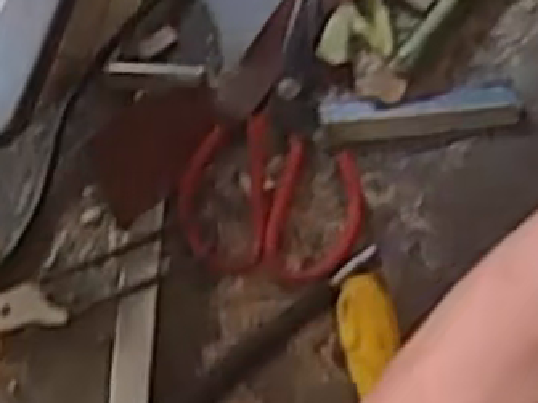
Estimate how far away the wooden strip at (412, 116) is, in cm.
64.9
